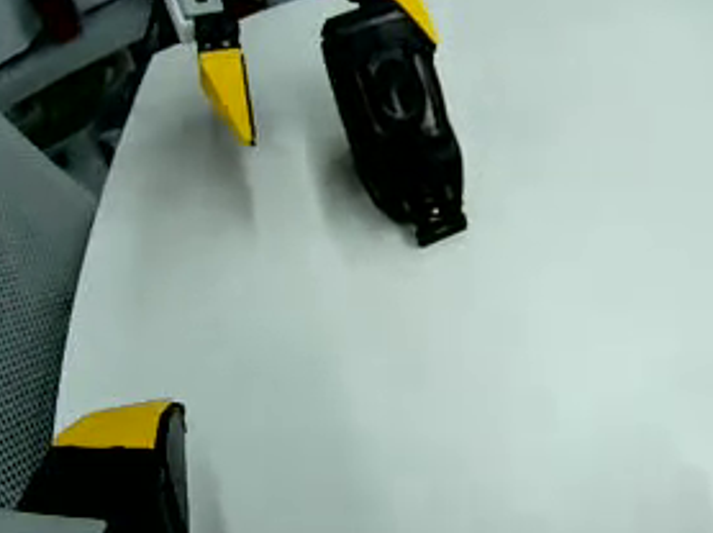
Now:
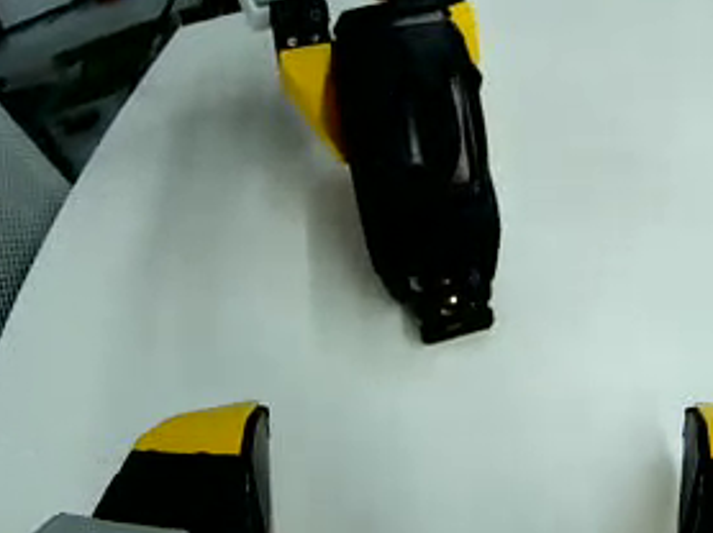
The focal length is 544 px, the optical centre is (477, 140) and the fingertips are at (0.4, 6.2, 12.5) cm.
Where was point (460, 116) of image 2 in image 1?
[423, 80]
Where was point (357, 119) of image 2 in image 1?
[349, 95]
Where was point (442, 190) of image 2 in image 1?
[417, 136]
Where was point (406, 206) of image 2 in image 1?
[394, 150]
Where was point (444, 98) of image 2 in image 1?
[410, 67]
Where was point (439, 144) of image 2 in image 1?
[412, 102]
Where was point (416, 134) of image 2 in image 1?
[397, 96]
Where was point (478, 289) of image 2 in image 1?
[453, 202]
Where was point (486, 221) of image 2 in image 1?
[452, 157]
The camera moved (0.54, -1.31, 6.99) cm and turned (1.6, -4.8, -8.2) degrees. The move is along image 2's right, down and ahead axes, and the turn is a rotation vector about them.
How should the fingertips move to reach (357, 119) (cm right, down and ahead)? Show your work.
Same point in image 1: (349, 95)
Lens distortion: small
Without the rotation = (349, 95) rotated by (-1.6, 4.8, 8.2) degrees = (403, 97)
Disparity in x = 403 - 357 = 46 px
Pixels from centre = 403 - 477 = -74 px
Depth = (focal length * move right - pixels from centre * move ahead) / disparity = (544 * 0.54 - (-74) * 6.99) / 46 = (293.76 - (-517.26)) / 46 = 811.02 / 46 = 17.6 cm
Right of the camera = (x - centre x) * depth / focal length = (357 - 477) * 17.6 / 544 = -3.9 cm
Down from the camera = (y - centre y) * depth / focal length = (119 - 140) * 17.6 / 544 = -0.7 cm
From the fingertips = (right, down, depth) - fingertips = (-3.9, -0.7, 17.6) - (0.4, 6.2, 12.5) = (-4.3, -6.9, 5.1) cm
Would the fingertips close on that exact spot? no
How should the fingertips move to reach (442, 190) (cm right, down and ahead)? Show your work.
Same point in image 1: (417, 136)
Lens distortion: small
Without the rotation = (417, 136) rotated by (-1.6, 4.8, 8.2) degrees = (463, 146)
Disparity in y = 146 - 190 = -44 px
Pixels from centre = 146 - 140 = 6 px
Depth = (focal length * move down - pixels from centre * move ahead) / disparity = (544 * (-1.31) - 6 * 6.99) / (-44) = (-712.64 - 41.94) / (-44) = -754.58 / (-44) = 17.1 cm
Right of the camera = (x - centre x) * depth / focal length = (442 - 477) * 17.1 / 544 = -1.1 cm
Down from the camera = (y - centre y) * depth / focal length = (190 - 140) * 17.1 / 544 = 1.6 cm
From the fingertips = (right, down, depth) - fingertips = (-1.1, 1.6, 17.1) - (0.4, 6.2, 12.5) = (-1.5, -4.6, 4.6) cm
Would the fingertips close on that exact spot? no
